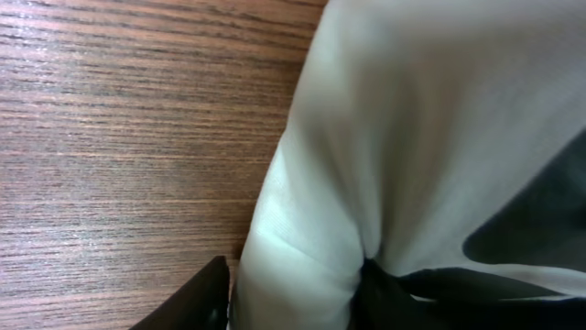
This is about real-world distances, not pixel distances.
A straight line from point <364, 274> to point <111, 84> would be nine centimetres long.
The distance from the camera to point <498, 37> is nine centimetres.
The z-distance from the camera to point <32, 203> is nine centimetres.
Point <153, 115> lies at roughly nine centimetres from the camera.
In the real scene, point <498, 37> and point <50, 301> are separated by seventeen centimetres, point to point.
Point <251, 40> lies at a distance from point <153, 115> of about four centimetres.
